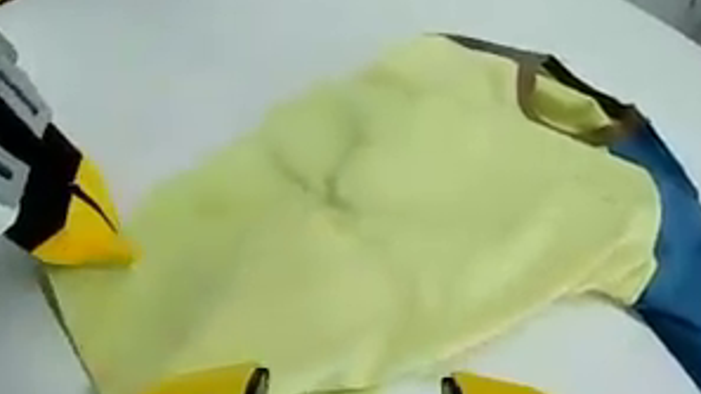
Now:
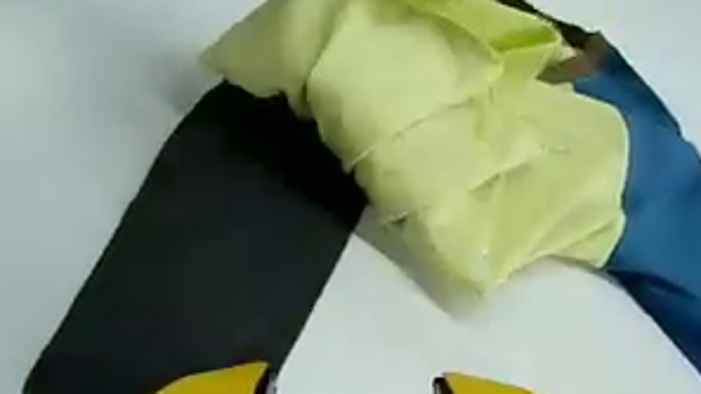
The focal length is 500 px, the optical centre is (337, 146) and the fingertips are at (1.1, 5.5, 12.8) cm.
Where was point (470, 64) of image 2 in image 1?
[516, 121]
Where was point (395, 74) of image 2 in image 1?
[446, 121]
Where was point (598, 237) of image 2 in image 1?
[632, 277]
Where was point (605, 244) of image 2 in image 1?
[637, 284]
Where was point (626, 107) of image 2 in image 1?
[655, 171]
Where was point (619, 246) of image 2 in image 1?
[649, 287]
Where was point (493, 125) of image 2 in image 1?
[536, 174]
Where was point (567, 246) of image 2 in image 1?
[606, 283]
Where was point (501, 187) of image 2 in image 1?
[542, 228]
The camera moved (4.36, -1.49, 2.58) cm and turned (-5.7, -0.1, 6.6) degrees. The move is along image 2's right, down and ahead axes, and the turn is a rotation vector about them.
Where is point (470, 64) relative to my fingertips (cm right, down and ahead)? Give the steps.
Same point in image 1: (516, 121)
Lens distortion: too large to triangulate
Depth by eye: about 25.4 cm
Right of the camera: about 7.0 cm
Down from the camera: about -4.3 cm
From the fingertips = (right, down, depth) - fingertips = (7.0, -4.3, 25.4) - (1.1, 5.5, 12.8) = (5.9, -9.8, 12.6) cm
Would closing now pinch that exact spot? no
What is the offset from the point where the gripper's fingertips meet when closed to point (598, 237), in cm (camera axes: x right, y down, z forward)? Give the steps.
Same point in image 1: (632, 277)
Lens distortion: too large to triangulate
Depth by eye: about 23.0 cm
Right of the camera: about 13.4 cm
Down from the camera: about 4.7 cm
From the fingertips = (right, down, depth) - fingertips = (13.4, 4.7, 23.0) - (1.1, 5.5, 12.8) = (12.3, -0.8, 10.2) cm
Would closing now pinch that exact spot? no
